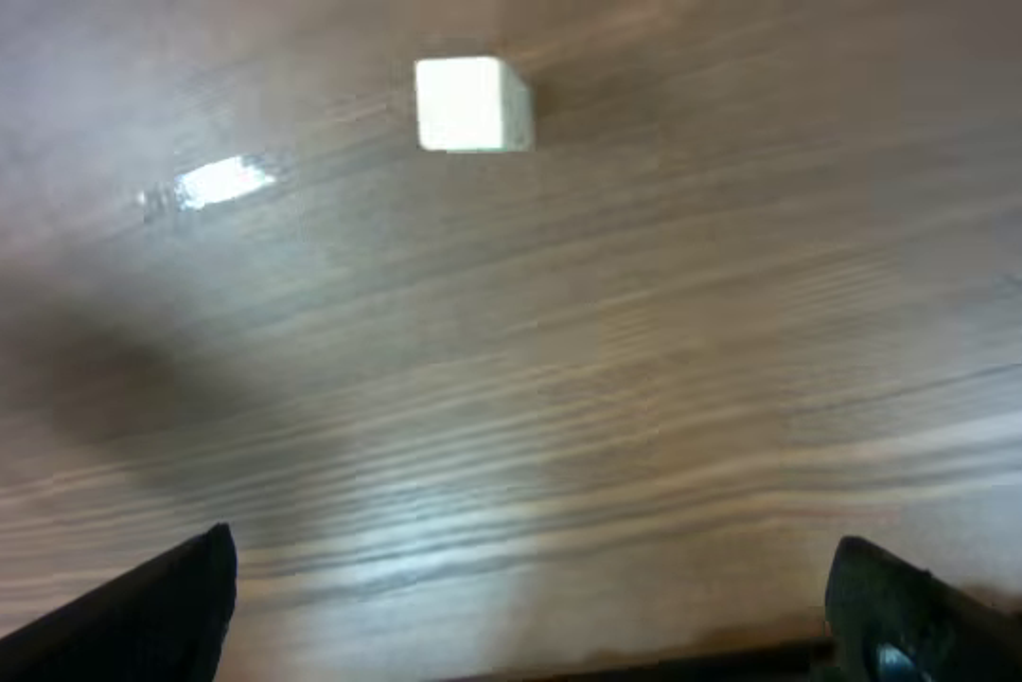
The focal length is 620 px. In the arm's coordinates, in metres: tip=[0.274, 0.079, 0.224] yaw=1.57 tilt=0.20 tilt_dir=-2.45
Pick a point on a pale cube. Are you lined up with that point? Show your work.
Pale cube: at (472, 105)
Spot straight below the gripper: (592, 283)
Error right in the picture ≈ -0.041 m
Error up in the picture ≈ 0.079 m
Picture right, in the arm's axes = (cos(yaw), sin(yaw)) = (cos(1.57), sin(1.57)) = (0.001, 1.000)
Picture up, in the arm's axes = (-sin(yaw), cos(yaw)) = (-1.000, 0.001)
Move = error right × picture right + error up × picture up = -0.041 × (0.001, 1.000) + 0.079 × (-1.000, 0.001) = (-0.079, -0.041) m
Goal = tip + move = (0.274, 0.079) + (-0.079, -0.041) = (0.195, 0.038) m
Distance to move = √((-0.079)² + (-0.041)²) = 0.089 m
Lined up (within 0.02 m)? 0.089 ≥ 0.02, so no
